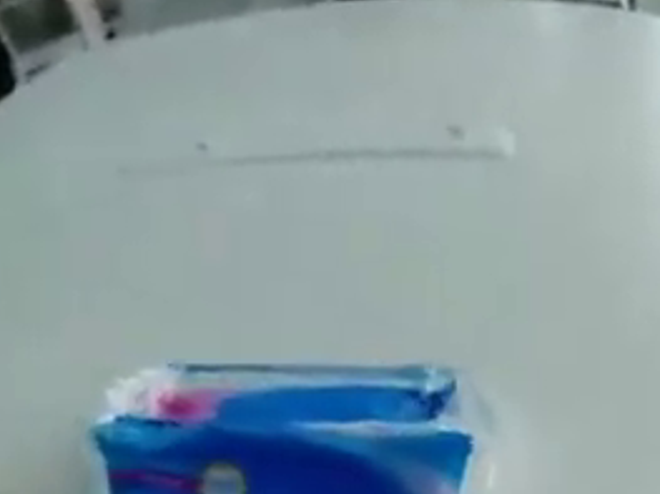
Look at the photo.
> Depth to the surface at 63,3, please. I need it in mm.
2116 mm.
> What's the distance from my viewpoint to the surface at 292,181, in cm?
35.5 cm.
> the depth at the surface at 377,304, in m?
0.251 m.
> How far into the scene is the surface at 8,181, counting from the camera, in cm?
45.4 cm.
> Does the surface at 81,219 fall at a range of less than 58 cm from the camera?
Yes.
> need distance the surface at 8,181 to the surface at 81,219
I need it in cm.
16.8 cm.
